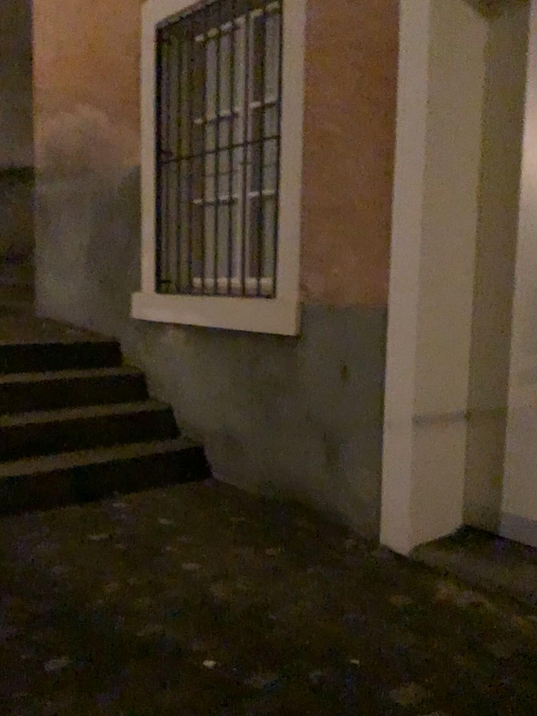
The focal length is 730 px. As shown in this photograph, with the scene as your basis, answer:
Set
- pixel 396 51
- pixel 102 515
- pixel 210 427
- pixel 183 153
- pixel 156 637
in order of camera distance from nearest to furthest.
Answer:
1. pixel 156 637
2. pixel 396 51
3. pixel 102 515
4. pixel 210 427
5. pixel 183 153

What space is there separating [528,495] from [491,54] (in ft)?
5.27

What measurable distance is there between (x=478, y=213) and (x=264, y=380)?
118cm

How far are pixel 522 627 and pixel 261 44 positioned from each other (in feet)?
9.34

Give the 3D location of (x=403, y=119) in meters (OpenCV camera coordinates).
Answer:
(0.48, -0.85, 2.58)

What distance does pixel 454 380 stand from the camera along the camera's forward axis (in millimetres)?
2800

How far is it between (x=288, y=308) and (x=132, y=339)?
139 cm

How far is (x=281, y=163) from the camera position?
3.12 meters

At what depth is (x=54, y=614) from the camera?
2.13 meters

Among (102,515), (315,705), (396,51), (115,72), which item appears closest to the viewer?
(315,705)

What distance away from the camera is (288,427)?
3208mm

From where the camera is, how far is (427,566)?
260cm

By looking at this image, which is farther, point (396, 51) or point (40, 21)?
point (40, 21)

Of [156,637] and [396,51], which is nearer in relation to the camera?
[156,637]

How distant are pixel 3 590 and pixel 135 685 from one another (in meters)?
0.72

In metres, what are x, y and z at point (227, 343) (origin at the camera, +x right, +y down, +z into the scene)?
(-0.20, -0.07, 3.51)

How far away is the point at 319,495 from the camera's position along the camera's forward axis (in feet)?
10.1

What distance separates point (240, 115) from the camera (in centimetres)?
368

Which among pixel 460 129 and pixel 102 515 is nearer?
pixel 460 129

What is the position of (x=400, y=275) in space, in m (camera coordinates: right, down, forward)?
(0.48, -0.30, 2.65)

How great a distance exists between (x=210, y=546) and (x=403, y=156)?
1.59m

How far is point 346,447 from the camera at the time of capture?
115 inches

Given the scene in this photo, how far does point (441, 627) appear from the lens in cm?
215
